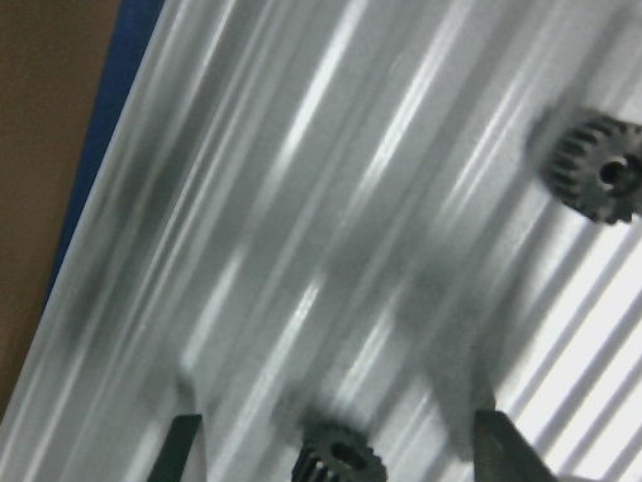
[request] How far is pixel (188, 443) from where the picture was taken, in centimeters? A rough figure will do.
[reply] 13 cm
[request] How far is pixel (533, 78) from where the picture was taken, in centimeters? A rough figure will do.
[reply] 13 cm
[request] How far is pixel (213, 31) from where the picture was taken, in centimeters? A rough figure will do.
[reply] 12 cm
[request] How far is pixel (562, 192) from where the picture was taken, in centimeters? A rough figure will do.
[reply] 13 cm
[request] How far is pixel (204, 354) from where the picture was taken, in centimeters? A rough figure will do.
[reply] 15 cm
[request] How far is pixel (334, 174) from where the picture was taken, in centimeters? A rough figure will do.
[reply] 13 cm
